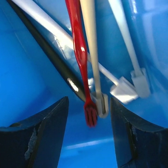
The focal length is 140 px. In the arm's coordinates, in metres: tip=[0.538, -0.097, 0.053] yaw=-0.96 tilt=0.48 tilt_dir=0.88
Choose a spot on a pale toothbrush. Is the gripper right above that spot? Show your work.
Pale toothbrush: at (90, 42)
Going straight down, the gripper lands at: (90, 95)
Offset right in the image ~ 0.002 m
Offset up in the image ~ 0.060 m
Image right, in the arm's axes = (cos(yaw), sin(yaw)) = (cos(-0.96), sin(-0.96)) = (0.574, -0.819)
Image up, in the arm's axes = (-sin(yaw), cos(yaw)) = (0.819, 0.574)
Move = offset right * image right + offset up * image up = 0.002 * (0.574, -0.819) + 0.060 * (0.819, 0.574) = (0.050, 0.033) m
New position = tip + move = (0.538, -0.097) + (0.050, 0.033) = (0.588, -0.064) m
Distance to move = sqrt(0.050**2 + 0.033**2) = 0.060 m
Lined up (within 0.02 m)? 0.060 >= 0.02, so no
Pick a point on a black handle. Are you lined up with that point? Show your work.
Black handle: at (49, 52)
Going straight down, the gripper lands at: (90, 95)
Offset right in the image ~ -0.050 m
Offset up in the image ~ 0.046 m
Image right, in the arm's axes = (cos(yaw), sin(yaw)) = (cos(-0.96), sin(-0.96)) = (0.574, -0.819)
Image up, in the arm's axes = (-sin(yaw), cos(yaw)) = (0.819, 0.574)
Move = offset right * image right + offset up * image up = -0.050 * (0.574, -0.819) + 0.046 * (0.819, 0.574) = (0.009, 0.067) m
New position = tip + move = (0.538, -0.097) + (0.009, 0.067) = (0.547, -0.030) m
Distance to move = sqrt(0.009**2 + 0.067**2) = 0.068 m
Lined up (within 0.02 m)? 0.068 >= 0.02, so no
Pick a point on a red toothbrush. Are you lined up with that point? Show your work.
Red toothbrush: at (78, 49)
Going straight down, the gripper lands at: (90, 95)
Offset right in the image ~ -0.011 m
Offset up in the image ~ 0.053 m
Image right, in the arm's axes = (cos(yaw), sin(yaw)) = (cos(-0.96), sin(-0.96)) = (0.574, -0.819)
Image up, in the arm's axes = (-sin(yaw), cos(yaw)) = (0.819, 0.574)
Move = offset right * image right + offset up * image up = -0.011 * (0.574, -0.819) + 0.053 * (0.819, 0.574) = (0.037, 0.039) m
New position = tip + move = (0.538, -0.097) + (0.037, 0.039) = (0.575, -0.058) m
Distance to move = sqrt(0.037**2 + 0.039**2) = 0.054 m
Lined up (within 0.02 m)? 0.054 >= 0.02, so no
